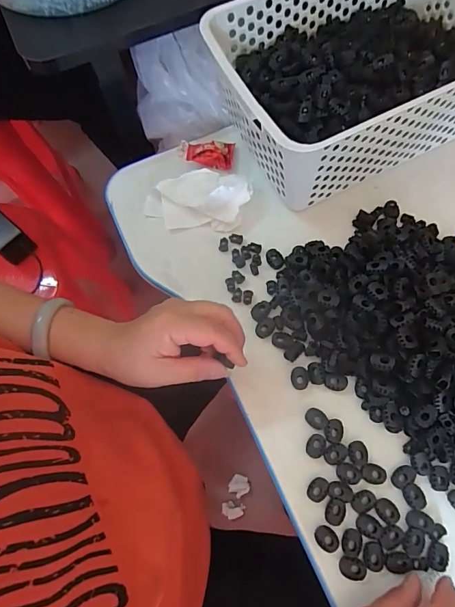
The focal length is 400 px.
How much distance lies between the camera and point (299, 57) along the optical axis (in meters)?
0.450

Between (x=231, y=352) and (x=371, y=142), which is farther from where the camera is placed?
(x=371, y=142)

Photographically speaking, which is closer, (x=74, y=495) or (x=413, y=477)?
(x=74, y=495)

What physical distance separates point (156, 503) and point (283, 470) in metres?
0.115

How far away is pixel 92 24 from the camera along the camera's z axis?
496 millimetres

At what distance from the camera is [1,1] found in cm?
50.6

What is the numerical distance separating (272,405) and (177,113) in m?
0.415

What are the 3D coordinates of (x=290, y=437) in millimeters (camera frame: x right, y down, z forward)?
(62, 129, 364)

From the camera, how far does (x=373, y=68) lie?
0.441 m

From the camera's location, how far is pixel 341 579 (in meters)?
0.309

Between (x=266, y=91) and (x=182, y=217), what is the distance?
0.522ft

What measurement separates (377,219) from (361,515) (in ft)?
1.008

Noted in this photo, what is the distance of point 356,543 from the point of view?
1.038ft

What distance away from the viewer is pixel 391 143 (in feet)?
1.387

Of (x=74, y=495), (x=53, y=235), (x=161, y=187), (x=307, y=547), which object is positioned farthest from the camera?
(x=53, y=235)

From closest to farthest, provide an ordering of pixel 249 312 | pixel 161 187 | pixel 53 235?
pixel 249 312 → pixel 161 187 → pixel 53 235

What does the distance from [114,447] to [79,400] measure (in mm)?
49

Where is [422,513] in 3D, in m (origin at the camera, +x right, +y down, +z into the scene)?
(0.171, 0.185, 0.321)

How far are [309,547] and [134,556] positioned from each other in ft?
0.482

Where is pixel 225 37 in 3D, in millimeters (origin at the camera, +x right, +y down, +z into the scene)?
(3, -289, 474)

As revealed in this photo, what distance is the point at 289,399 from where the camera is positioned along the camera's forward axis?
37.8 centimetres

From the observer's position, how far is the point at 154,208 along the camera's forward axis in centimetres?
49.5

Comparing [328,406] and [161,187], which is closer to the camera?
[328,406]
